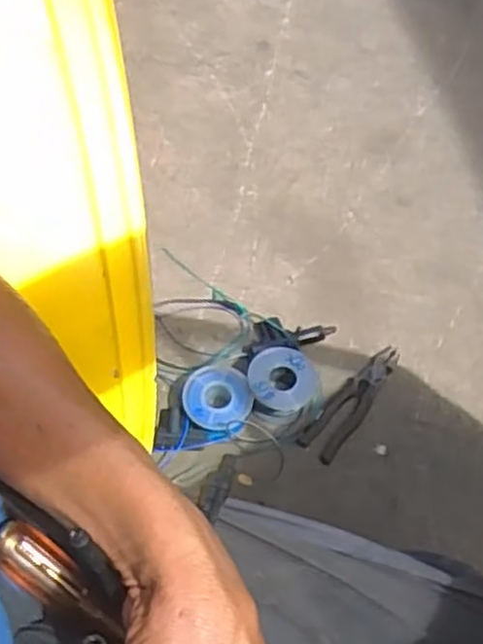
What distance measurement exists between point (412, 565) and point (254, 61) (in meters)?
1.14

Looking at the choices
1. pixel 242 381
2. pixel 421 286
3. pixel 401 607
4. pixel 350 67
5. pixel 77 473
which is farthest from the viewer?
pixel 350 67

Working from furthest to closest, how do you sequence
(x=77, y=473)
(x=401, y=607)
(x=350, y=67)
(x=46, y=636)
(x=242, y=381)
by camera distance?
1. (x=350, y=67)
2. (x=242, y=381)
3. (x=401, y=607)
4. (x=46, y=636)
5. (x=77, y=473)

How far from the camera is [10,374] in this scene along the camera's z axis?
33.8 cm

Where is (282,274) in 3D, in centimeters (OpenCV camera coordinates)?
(6.4, -7.4, 120.1)

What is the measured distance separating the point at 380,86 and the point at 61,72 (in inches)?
40.51

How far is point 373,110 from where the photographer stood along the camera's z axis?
1.41 m

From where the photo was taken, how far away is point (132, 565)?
31.2 cm

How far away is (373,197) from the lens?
4.267 feet

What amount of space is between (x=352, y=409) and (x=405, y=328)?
15.8 centimetres

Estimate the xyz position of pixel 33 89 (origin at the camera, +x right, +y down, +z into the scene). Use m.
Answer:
(-0.137, -0.152, 0.492)

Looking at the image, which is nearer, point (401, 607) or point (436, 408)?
point (401, 607)

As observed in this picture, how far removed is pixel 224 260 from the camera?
47.68 inches

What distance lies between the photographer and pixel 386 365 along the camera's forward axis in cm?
112.4

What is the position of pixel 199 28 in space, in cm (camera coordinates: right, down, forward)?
(-8.4, -56.9, 148.4)

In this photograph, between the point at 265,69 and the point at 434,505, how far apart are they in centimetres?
86.1

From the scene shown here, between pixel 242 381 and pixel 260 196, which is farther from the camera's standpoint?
pixel 260 196

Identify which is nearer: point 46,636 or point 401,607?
point 46,636

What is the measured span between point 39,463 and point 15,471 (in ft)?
0.06

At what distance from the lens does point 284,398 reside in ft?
3.49

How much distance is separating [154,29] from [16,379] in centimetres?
128.6

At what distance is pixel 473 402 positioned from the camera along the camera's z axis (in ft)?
3.64

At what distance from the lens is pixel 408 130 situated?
1.39m
